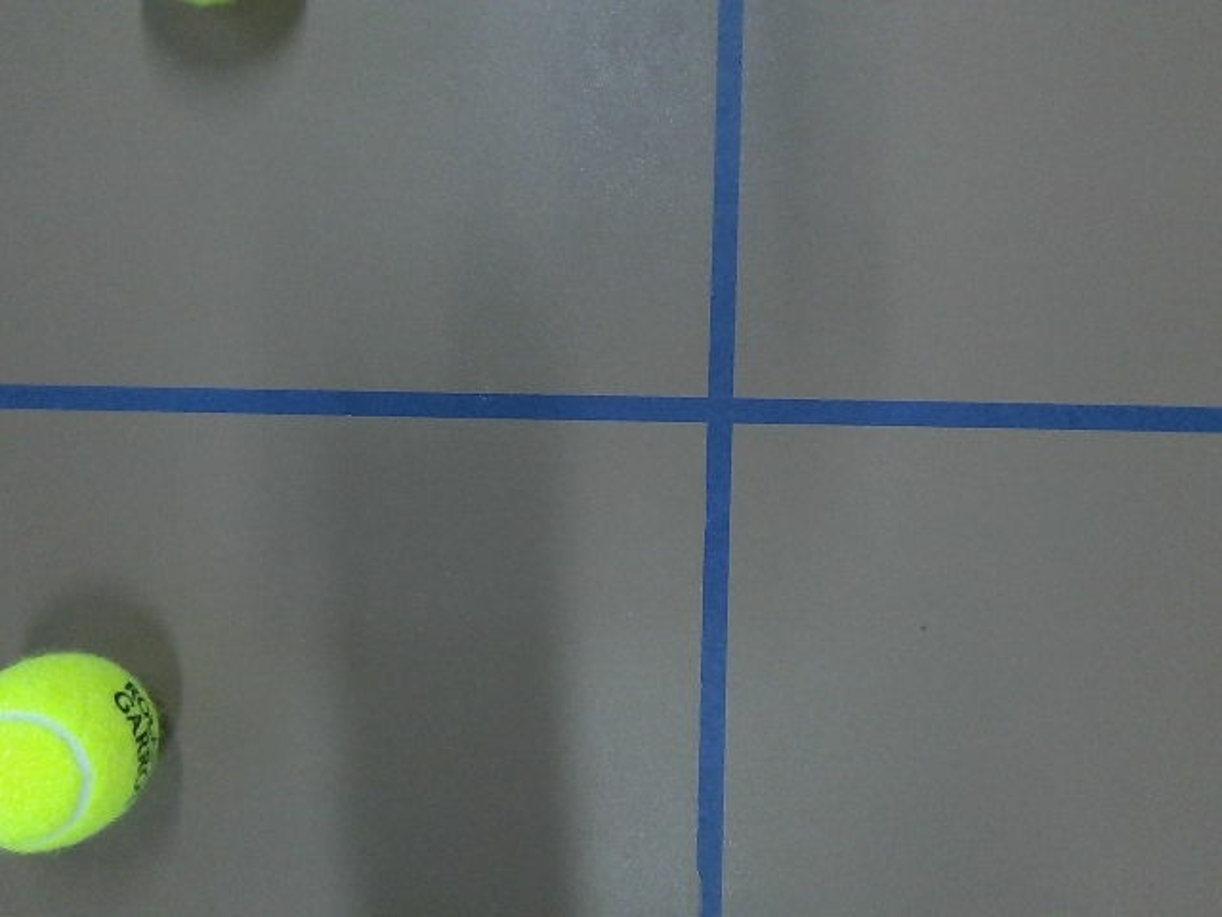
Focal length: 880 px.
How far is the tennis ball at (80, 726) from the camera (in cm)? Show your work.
Physical size ≈ 6.6 cm
Edges: (80, 654), (80, 839)
Size in the image = 839 - 654 = 185 px
Depth = focal length × physical size / size in the image = 880 × 6.6 / 185 = 31.4 cm
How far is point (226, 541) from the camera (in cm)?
36.0
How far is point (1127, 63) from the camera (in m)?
0.355
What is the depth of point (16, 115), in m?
0.364
